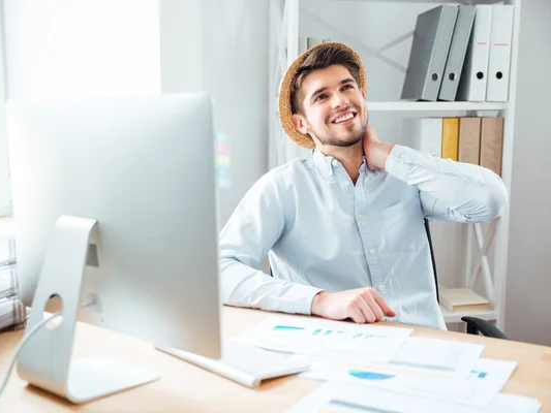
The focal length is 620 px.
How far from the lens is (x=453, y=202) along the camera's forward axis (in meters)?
1.72

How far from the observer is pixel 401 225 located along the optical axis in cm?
177

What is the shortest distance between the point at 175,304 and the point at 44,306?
248mm

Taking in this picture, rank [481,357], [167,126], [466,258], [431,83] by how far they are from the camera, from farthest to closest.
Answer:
[466,258], [431,83], [481,357], [167,126]

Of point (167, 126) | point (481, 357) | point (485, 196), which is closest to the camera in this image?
point (167, 126)

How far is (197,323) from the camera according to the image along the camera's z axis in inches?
36.1

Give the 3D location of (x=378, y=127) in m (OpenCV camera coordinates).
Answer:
(0.44, -0.34, 2.67)

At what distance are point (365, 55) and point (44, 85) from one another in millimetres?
1302

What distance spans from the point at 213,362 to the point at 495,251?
1.71m

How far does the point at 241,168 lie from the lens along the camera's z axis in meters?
2.58

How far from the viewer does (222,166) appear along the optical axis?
101 inches

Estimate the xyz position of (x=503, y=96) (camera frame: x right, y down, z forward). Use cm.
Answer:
(86, -41, 236)

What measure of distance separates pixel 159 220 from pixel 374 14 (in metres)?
1.95

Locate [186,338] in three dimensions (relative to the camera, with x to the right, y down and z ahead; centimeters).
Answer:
(-13, 20, 94)

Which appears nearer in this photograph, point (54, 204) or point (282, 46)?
point (54, 204)

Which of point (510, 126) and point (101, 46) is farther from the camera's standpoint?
point (510, 126)

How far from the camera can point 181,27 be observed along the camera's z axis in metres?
2.14

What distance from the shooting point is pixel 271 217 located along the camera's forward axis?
5.71ft

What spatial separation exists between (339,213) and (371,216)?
0.30 feet

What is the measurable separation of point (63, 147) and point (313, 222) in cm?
88

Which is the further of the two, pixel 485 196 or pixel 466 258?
pixel 466 258

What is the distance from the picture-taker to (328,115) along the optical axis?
71.3 inches

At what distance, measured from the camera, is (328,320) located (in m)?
1.38
